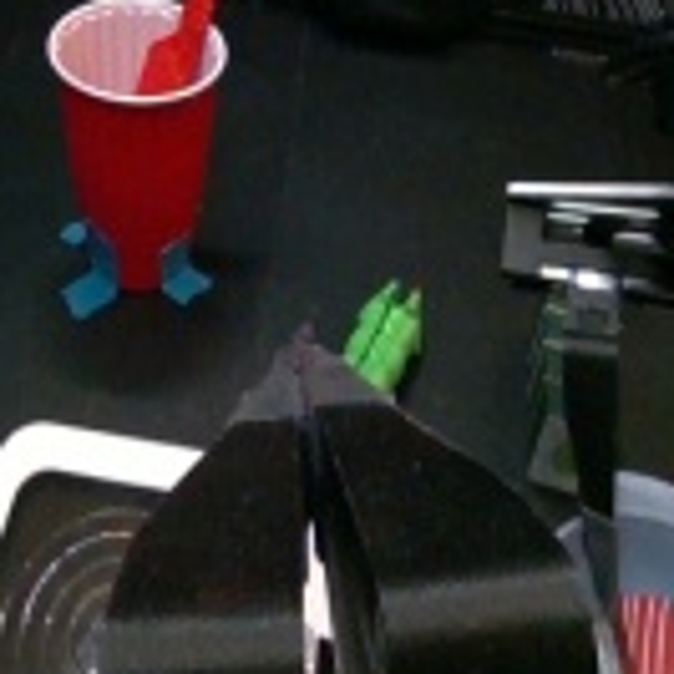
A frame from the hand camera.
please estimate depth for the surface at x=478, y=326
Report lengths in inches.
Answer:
The camera is 19.5 inches from the surface at x=478, y=326.
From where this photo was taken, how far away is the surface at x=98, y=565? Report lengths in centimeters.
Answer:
Roughly 35.4 centimeters from the viewpoint.
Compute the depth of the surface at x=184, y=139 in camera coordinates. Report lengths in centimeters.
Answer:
42.8 centimeters, roughly.
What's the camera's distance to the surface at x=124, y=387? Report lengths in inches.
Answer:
About 17.0 inches.
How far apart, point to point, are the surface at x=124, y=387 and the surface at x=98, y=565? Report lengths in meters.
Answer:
Approximately 0.096 meters.
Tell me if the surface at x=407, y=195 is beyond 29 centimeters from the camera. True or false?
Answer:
true
